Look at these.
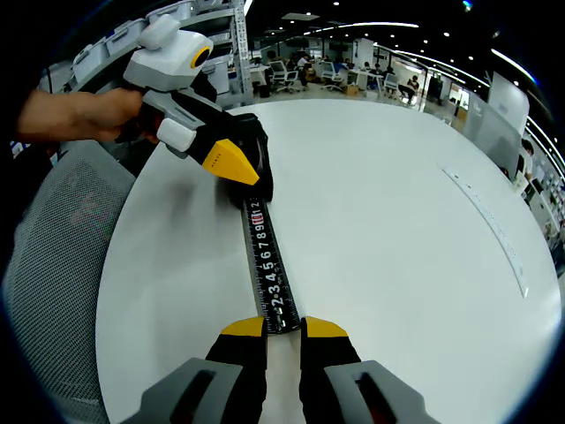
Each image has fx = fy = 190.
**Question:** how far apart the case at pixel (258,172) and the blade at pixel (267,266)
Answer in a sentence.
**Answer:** The distance from the case at pixel (258,172) to the blade at pixel (267,266) is 9 cm.

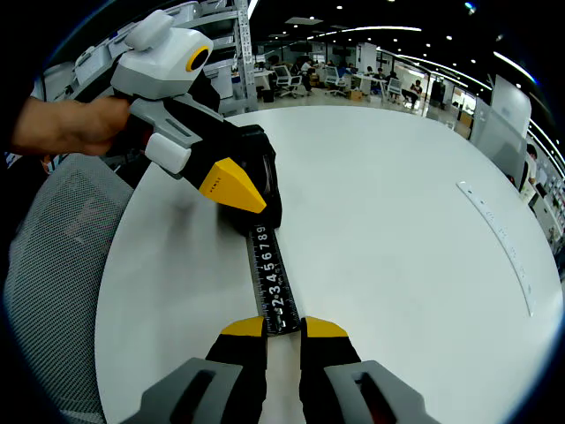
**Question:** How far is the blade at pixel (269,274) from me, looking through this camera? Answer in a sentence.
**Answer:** The blade at pixel (269,274) appears at a camera distance of 13 cm.

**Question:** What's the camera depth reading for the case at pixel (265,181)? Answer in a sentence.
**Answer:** The case at pixel (265,181) appears at a camera distance of 16 cm.

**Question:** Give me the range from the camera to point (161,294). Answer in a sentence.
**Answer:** Point (161,294) appears at a camera distance of 14 cm.

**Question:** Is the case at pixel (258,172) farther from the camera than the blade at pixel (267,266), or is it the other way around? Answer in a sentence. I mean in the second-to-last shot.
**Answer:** Between the blade at pixel (267,266) and the case at pixel (258,172), the one that lies farther from the camera is the case.

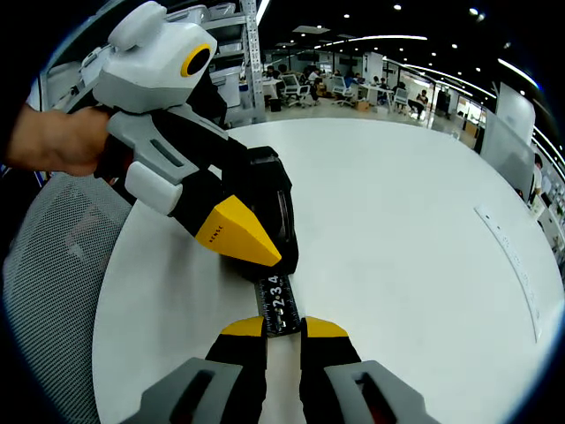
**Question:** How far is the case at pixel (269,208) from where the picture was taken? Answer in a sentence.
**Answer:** The distance between the lens and the case at pixel (269,208) is 12 cm.

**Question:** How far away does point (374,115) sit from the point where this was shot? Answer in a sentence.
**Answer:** Point (374,115) appears at a camera distance of 329 cm.

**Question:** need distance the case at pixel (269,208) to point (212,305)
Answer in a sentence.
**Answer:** The straight-line distance between the case at pixel (269,208) and point (212,305) is 9 cm.

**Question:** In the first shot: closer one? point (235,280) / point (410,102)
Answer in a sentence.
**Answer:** Of the two, point (235,280) and point (410,102), the one nearest the camera is point (235,280).

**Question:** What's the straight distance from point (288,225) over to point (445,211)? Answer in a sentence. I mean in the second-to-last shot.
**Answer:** Measured in 3D, the distance from point (288,225) to point (445,211) is 22 cm.

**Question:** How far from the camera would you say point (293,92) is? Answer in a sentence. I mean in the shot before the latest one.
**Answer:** The camera is separated from point (293,92) by 355 cm.

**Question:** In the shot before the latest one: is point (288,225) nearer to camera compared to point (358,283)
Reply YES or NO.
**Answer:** NO.

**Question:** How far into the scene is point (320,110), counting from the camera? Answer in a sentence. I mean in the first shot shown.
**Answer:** Point (320,110) sits 42 cm from the camera.

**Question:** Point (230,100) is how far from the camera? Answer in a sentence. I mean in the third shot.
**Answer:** Seen from the camera, point (230,100) lies at a depth of 87 cm.

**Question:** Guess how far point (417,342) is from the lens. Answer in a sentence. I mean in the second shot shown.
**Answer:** Relative to the camera, point (417,342) sits at a depth of 10 cm.

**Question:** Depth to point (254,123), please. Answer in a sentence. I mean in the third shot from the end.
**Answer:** The camera is separated from point (254,123) by 16 cm.

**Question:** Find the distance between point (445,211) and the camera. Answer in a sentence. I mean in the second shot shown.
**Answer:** Relative to the camera, point (445,211) sits at a depth of 19 cm.

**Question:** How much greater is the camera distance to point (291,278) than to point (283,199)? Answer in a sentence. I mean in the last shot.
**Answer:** Along the viewing axis, point (291,278) lies beyond point (283,199) by 3 cm.

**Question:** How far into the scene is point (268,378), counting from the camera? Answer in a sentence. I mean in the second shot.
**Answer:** Seen from the camera, point (268,378) lies at a depth of 10 cm.

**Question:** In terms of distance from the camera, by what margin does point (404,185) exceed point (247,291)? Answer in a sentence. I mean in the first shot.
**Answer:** The offset in depth of point (404,185) relative to point (247,291) is 8 cm.

